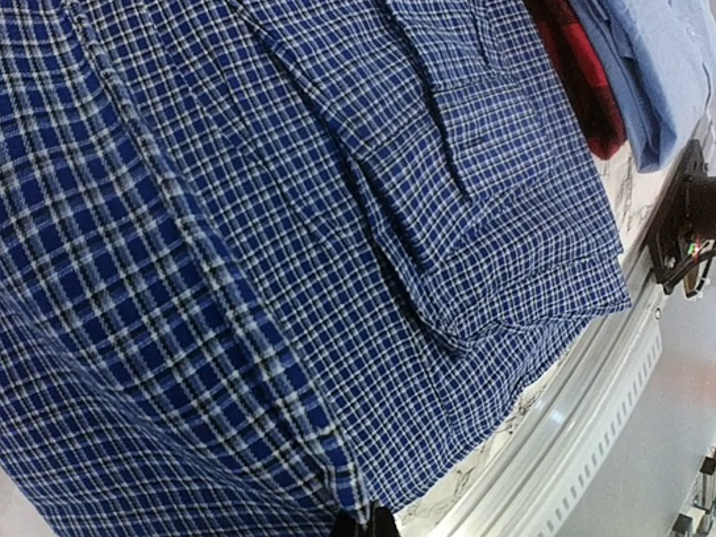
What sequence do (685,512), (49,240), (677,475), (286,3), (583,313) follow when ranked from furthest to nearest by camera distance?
(685,512), (677,475), (583,313), (286,3), (49,240)

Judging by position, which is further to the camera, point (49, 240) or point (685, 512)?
point (685, 512)

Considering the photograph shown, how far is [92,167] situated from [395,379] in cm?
13.6

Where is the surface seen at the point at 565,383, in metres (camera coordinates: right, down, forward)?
(0.132, 0.072, 0.254)

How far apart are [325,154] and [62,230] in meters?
0.094

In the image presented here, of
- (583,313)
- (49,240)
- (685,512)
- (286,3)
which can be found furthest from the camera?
(685,512)

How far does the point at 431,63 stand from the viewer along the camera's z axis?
16.5cm

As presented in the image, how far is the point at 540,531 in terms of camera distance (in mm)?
258

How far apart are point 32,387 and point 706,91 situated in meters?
0.408

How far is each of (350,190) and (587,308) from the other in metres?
0.150

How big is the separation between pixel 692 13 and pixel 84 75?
0.388 meters

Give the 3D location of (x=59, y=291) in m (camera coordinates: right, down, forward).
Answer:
(-0.076, 0.005, 0.096)

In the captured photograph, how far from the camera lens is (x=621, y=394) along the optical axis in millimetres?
301

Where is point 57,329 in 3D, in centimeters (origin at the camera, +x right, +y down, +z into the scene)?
(-7.8, 1.5, 9.6)

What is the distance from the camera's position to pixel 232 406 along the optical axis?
10.6 centimetres

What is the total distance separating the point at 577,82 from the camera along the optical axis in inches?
8.63

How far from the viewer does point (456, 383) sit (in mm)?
192

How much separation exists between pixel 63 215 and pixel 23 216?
0.012 m

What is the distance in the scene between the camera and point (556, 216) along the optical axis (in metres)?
0.207

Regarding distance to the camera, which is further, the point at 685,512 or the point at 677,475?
the point at 685,512

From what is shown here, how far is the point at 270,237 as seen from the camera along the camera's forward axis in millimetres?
151

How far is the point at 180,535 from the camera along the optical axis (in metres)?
0.118

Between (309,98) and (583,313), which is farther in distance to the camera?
(583,313)
